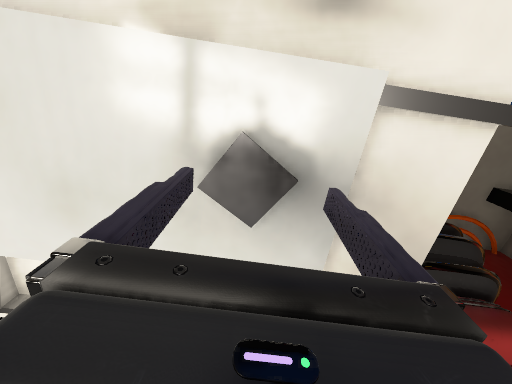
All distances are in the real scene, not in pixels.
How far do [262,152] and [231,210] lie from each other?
0.085 m

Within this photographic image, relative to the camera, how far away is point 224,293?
6.4 cm

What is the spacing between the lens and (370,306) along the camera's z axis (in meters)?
0.067

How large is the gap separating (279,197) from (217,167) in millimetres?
84

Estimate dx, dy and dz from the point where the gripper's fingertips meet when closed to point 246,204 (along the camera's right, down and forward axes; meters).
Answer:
(-0.016, 0.019, 0.067)

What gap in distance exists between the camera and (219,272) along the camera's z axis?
7.1 cm

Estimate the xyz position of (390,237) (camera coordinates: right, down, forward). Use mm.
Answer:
(81, 27, 131)

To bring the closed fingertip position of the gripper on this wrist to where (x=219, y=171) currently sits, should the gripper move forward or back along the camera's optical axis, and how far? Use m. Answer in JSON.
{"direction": "forward", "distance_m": 0.051}

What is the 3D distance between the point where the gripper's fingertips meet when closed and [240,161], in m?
0.061

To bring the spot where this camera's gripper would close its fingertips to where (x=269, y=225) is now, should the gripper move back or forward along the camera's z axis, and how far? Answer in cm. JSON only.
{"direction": "forward", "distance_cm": 8.5}

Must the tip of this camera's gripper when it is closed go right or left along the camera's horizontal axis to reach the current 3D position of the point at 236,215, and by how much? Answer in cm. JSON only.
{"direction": "left", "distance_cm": 3.0}

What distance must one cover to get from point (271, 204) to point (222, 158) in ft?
0.273

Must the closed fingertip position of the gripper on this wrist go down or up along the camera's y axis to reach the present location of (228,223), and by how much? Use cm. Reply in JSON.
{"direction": "down", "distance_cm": 4.5}

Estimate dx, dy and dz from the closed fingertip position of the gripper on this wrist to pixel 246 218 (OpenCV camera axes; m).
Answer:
(-0.017, 0.037, 0.074)

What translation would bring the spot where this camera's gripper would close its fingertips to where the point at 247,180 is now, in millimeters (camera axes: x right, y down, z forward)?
(-15, -11, 54)

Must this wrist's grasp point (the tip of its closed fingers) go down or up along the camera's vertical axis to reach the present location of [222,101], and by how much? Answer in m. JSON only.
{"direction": "up", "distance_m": 0.095}

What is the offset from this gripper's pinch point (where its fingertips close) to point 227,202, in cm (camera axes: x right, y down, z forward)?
(-4.0, 1.6, 6.6)

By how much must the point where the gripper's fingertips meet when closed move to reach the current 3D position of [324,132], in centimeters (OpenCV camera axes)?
(7.3, -6.5, 3.7)

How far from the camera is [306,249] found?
0.307m

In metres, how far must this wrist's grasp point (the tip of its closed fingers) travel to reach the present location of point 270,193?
0.062
